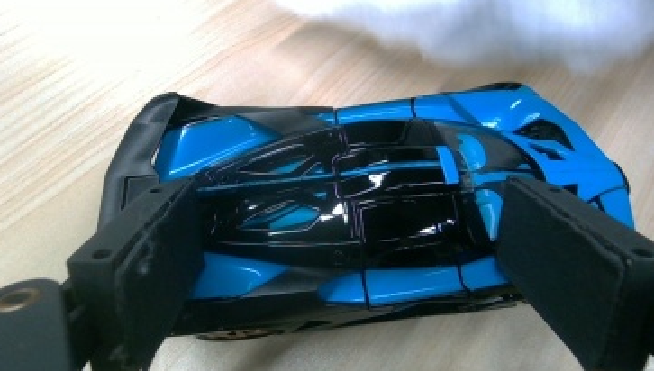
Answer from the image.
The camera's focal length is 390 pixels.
Measured from the camera, the closer of pixel column 498, row 74 and the toy car seen at column 363, row 220 is the toy car seen at column 363, row 220.
Out of pixel column 172, row 233 and pixel column 269, row 217, closest to the camera is pixel column 172, row 233.
Looking at pixel column 145, row 42 and pixel column 381, row 143, the camera sits closer to pixel column 381, row 143.
A straight line from pixel column 498, row 74 to the toy car seen at column 363, row 220 would be 0.108 meters long.
